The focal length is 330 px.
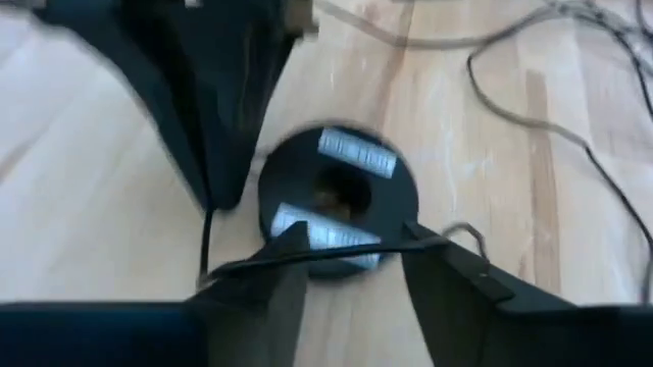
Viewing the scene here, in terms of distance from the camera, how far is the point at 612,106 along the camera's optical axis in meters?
0.228

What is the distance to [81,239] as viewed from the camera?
0.150 m

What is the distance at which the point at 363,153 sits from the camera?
0.486ft

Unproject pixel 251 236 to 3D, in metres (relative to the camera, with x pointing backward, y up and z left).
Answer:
(-0.159, -0.026, 0.036)

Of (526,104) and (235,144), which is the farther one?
(526,104)

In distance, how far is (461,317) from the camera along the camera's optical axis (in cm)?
6.9

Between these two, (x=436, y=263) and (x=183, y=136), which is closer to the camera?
(x=436, y=263)

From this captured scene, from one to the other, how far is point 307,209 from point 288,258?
0.192 feet

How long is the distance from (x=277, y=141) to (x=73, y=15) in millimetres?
109

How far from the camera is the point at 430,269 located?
0.273ft

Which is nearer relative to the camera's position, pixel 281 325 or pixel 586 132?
pixel 281 325

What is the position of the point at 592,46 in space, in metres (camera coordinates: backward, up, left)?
(-0.255, 0.106, -0.208)

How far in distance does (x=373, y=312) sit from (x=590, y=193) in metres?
0.151

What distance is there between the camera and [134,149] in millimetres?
173

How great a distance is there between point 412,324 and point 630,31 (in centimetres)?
30.4

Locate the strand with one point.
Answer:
(305, 259)

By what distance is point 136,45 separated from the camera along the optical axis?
0.302ft

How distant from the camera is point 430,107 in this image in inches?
8.25
